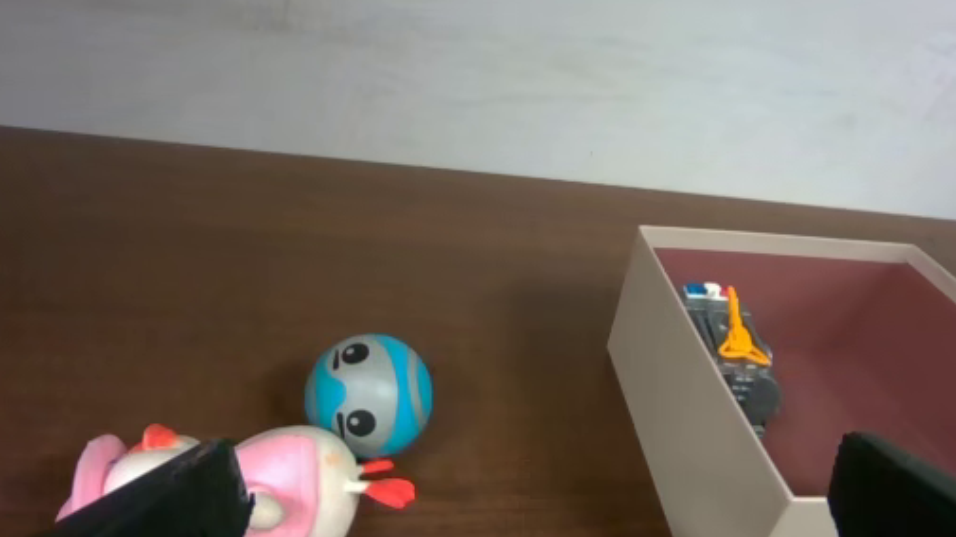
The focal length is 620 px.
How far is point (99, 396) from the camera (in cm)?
30.9
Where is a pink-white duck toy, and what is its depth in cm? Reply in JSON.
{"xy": [301, 469], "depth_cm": 23.3}
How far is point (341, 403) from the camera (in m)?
0.27
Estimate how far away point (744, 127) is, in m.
0.64
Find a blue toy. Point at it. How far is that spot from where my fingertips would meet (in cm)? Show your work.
Where the fingertips would meet: pixel (539, 468), depth: about 9.5 cm
Blue toy: pixel (368, 398), depth: about 27.0 cm
Ahead = object depth - fingertip depth = 27.0 - 9.5 = 17.5 cm
Right of the fingertips: about -7.7 cm
Down from the fingertips: about 3.1 cm
Total distance = sqrt(ahead^2 + right^2 + down^2) = sqrt(17.5^2 + (-7.7)^2 + 3.1^2) = 19.4 cm
